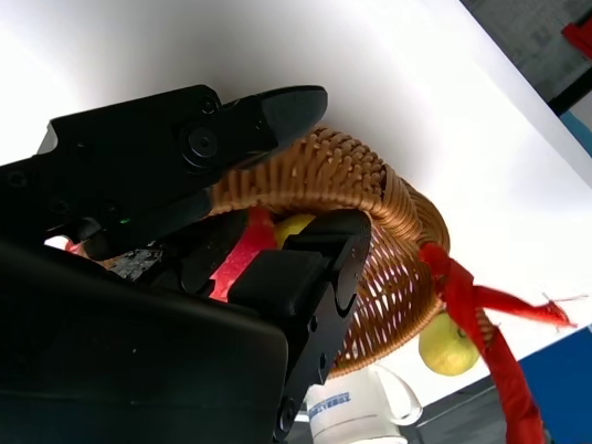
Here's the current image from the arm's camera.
<question>Is it the case that the point at [460, 145] is closer to the camera than the point at [154, 12]? Return a boolean.</question>
<answer>false</answer>
<question>does the point at [49, 18] sit closer to the lens than the point at [587, 41] does
Return a boolean.</question>
<answer>true</answer>
<question>What distance is there between the point at [460, 145] and the point at [57, 74]? Give it in centimetres.</question>
<answer>about 24.8 centimetres</answer>
<question>Where along the depth axis is the point at [28, 96], counting from the camera? Give it in centimetres.</question>
<answer>about 21.8 centimetres</answer>
